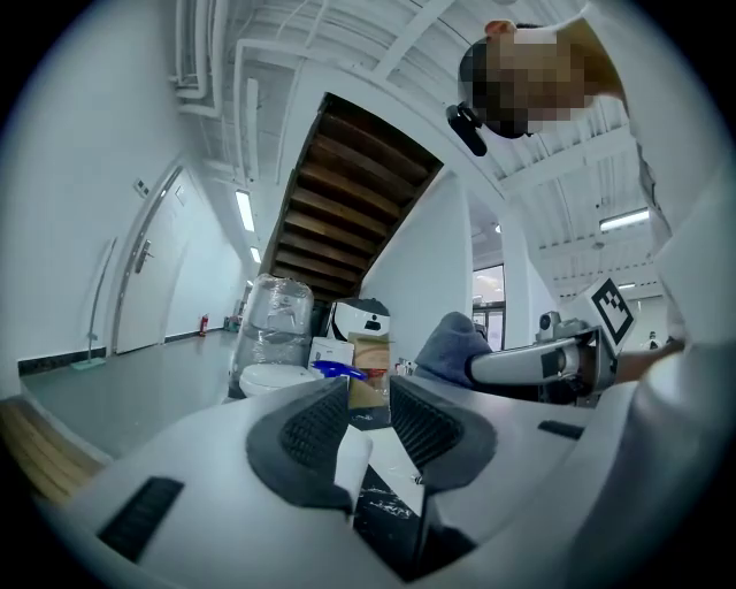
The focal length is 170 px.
The scene depth at the point at (460, 235) is one hundred twenty-eight centimetres.
The scene depth at the point at (313, 161) is one hundred forty-one centimetres.
The scene depth at the wooden staircase at (345, 194) is one hundred sixty-seven centimetres.
The scene depth at the point at (388, 269) is two hundred fifteen centimetres.
